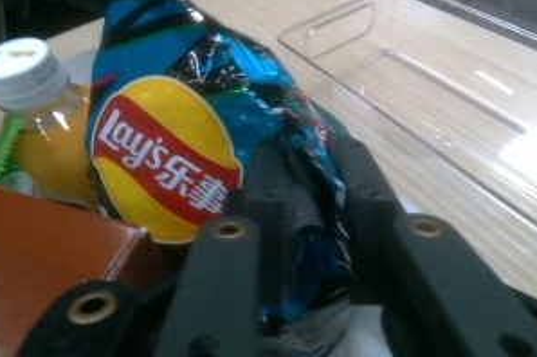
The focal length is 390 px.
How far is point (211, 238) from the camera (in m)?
0.07
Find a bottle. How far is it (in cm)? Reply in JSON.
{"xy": [44, 101], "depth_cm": 16.9}
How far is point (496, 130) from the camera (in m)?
0.34
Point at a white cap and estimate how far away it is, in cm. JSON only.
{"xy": [22, 73], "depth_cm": 15.8}
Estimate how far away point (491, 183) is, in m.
0.30
